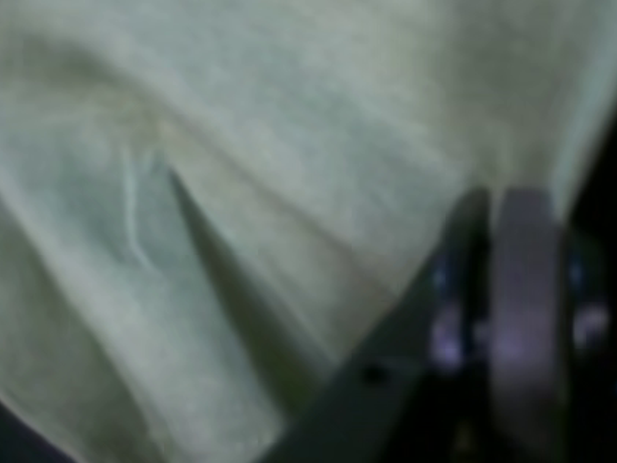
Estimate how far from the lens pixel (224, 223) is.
5 in
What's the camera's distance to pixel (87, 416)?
6 in
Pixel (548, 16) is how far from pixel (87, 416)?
4 in
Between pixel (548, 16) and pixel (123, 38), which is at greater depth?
Pixel (123, 38)
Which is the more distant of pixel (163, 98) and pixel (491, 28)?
Pixel (163, 98)
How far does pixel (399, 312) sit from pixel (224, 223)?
2 in
